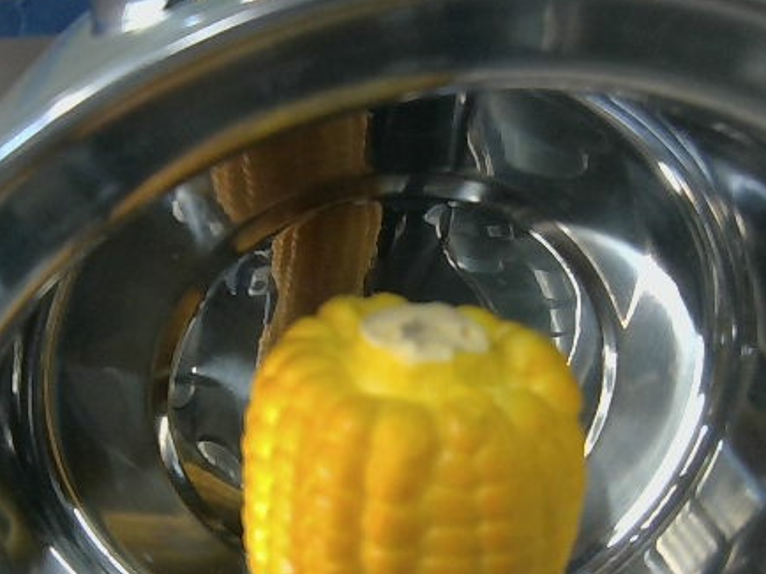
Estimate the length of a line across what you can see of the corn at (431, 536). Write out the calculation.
Real size ≈ 4.7 cm
Edge pixels: (246, 536), (574, 536)
Size in the image = 574 - 246 = 328 px
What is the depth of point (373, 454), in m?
0.103
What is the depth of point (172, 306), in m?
0.210
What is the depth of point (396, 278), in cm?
21.7
